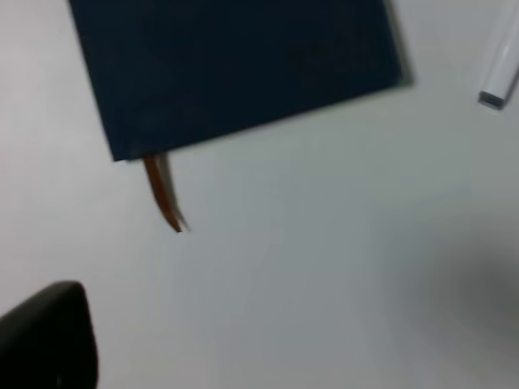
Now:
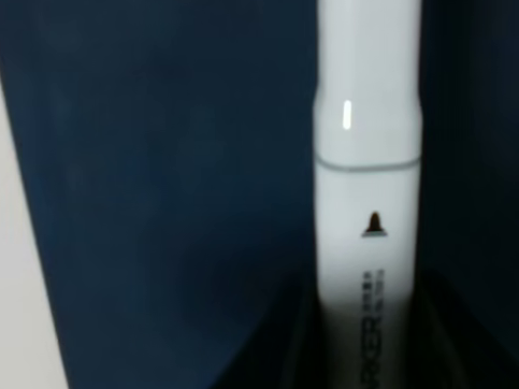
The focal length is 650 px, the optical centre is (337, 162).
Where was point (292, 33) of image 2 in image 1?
out of view
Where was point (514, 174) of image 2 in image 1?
out of view
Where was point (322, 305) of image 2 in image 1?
on the gripper
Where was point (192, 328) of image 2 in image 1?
[156, 42]
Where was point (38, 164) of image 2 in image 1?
out of view
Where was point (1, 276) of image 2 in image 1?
[54, 62]
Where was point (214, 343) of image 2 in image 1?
[169, 48]
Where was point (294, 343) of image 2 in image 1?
on the gripper
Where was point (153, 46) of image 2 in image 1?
out of view
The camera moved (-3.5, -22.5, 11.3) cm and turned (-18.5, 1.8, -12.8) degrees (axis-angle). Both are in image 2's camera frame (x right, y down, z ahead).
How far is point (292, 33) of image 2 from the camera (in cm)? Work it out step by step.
Match in image 1: out of view, so can't triangulate
Estimated depth ≈ 15.0 cm
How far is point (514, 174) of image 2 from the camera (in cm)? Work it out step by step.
Match in image 1: out of view, so can't triangulate
Estimated depth ≈ 16.3 cm
